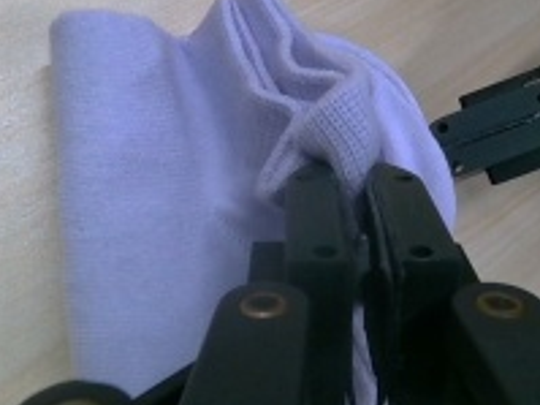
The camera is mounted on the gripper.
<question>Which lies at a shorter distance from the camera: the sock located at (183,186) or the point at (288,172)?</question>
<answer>Should be the point at (288,172).</answer>
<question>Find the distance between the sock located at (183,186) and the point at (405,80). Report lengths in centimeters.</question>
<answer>I'd say 8.9 cm.</answer>
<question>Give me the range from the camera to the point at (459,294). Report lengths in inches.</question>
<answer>It's 2.9 in away.</answer>
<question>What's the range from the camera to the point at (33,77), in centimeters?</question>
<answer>About 14.3 cm.</answer>
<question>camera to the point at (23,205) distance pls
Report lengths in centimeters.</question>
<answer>Maybe 13.9 cm.</answer>
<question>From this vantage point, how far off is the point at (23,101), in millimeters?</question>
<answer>It's roughly 141 mm from the lens.</answer>
